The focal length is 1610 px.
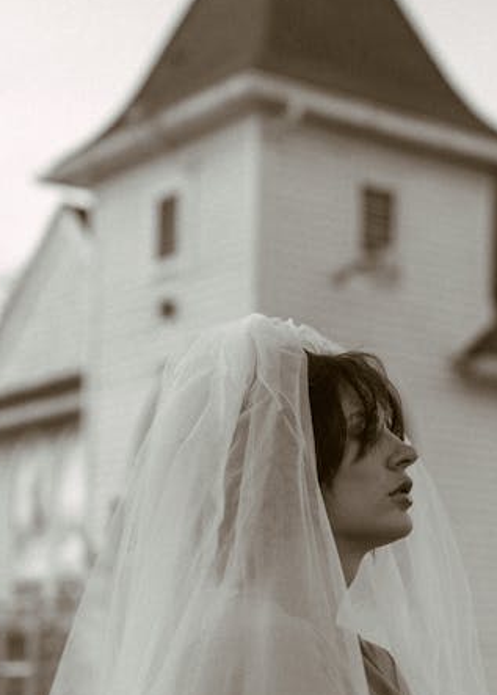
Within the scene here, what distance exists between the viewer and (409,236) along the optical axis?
17.9m

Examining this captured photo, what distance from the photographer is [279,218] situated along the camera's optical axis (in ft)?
55.4

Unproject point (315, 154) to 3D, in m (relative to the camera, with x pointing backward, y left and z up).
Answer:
(-17.30, -0.72, 2.03)

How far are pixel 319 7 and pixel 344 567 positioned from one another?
1657 centimetres

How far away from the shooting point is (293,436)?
88.4 inches

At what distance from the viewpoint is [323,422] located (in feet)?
7.51

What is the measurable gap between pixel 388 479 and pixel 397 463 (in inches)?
1.1

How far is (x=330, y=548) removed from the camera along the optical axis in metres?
2.19

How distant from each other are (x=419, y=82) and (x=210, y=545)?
16.8m

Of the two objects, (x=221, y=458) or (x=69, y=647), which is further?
(x=69, y=647)

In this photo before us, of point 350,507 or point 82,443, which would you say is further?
point 82,443

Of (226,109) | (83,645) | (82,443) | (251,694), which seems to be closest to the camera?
(251,694)

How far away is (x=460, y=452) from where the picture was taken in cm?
1784

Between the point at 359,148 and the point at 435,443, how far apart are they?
3304 millimetres

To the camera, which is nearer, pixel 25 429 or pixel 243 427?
pixel 243 427

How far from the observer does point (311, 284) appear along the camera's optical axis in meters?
17.0

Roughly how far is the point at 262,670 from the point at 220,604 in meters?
0.13

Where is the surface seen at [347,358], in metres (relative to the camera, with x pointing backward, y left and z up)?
(-2.36, -0.14, -0.02)

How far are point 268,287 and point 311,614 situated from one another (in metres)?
14.6

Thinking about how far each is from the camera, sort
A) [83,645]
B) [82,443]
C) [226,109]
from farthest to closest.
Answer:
[82,443] → [226,109] → [83,645]

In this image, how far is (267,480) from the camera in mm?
2207

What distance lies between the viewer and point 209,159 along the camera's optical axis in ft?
57.6

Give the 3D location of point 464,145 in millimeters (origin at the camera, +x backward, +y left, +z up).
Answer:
(-18177, -2416, 2247)
